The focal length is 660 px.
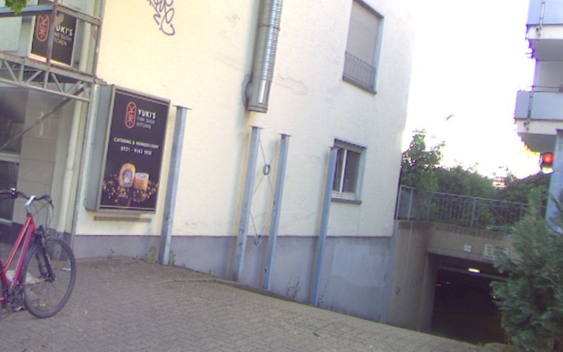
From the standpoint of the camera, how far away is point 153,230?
31.8 feet

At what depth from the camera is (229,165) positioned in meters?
11.4

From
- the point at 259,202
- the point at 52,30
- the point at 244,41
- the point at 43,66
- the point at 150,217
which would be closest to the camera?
the point at 52,30

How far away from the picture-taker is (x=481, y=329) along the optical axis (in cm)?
2767

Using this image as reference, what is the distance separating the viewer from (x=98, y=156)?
836cm

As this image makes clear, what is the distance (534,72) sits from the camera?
2374 centimetres

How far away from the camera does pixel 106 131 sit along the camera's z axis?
326 inches

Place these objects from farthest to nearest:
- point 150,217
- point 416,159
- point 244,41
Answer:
1. point 416,159
2. point 244,41
3. point 150,217

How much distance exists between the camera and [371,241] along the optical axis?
17.7 metres

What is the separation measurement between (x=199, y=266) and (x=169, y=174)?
72.2 inches

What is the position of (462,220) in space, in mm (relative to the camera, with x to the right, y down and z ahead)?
(5779, 1409, 22831)

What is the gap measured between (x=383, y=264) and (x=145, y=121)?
11144mm

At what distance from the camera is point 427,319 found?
23.7 metres

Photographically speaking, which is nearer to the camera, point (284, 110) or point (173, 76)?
point (173, 76)

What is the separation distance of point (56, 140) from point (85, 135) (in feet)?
1.70

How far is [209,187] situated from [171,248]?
4.46 feet

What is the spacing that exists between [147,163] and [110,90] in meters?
1.20

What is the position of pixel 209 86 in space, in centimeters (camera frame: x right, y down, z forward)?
(-117, -139, 1056)

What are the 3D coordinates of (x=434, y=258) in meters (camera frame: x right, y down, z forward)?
(5.11, 2.72, 23.81)

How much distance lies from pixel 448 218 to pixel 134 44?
53.6 feet

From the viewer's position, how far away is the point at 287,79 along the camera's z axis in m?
12.8

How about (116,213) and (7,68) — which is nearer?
(7,68)

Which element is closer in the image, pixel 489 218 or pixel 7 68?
pixel 7 68
